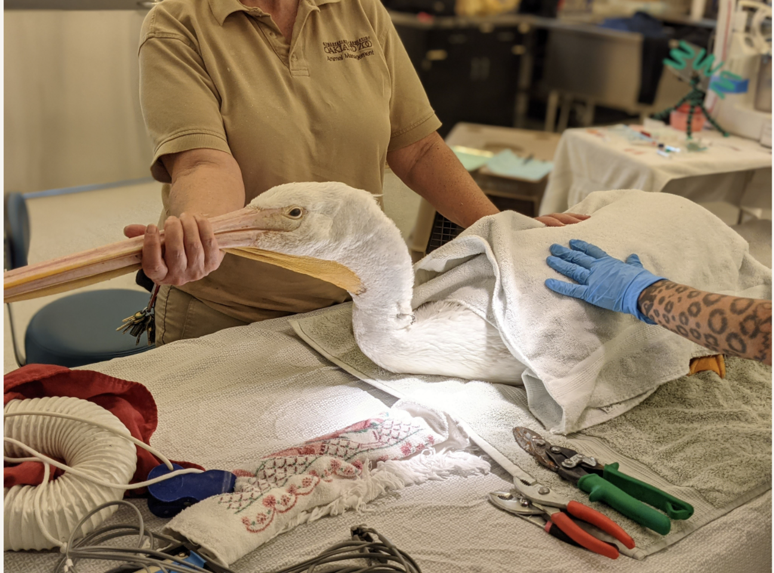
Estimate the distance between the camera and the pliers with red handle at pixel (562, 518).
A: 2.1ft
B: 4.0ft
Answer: B
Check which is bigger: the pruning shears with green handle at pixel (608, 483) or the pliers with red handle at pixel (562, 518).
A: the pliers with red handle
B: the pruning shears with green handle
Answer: B
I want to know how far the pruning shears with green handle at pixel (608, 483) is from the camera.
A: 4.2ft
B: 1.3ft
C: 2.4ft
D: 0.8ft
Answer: A
